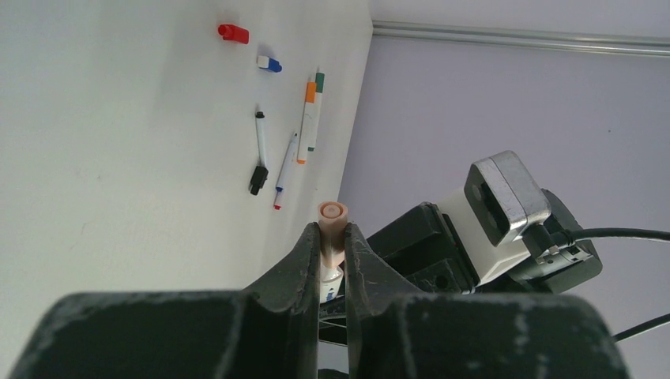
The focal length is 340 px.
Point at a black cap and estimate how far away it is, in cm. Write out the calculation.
Pixel: (259, 177)
Edge pixels: (251, 194), (263, 167)
Size in pixels = sqrt((263 - 251)^2 + (194 - 167)^2) = 30 px
True size ≈ 3.4 cm
Distance from the camera = focal length * true size / size in pixels = 340 * 3.4 / 30 = 38.5 cm
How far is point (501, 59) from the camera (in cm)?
79.7
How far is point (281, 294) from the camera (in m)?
0.07
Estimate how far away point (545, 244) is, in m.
0.17
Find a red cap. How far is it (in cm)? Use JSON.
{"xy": [233, 33], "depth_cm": 29.5}
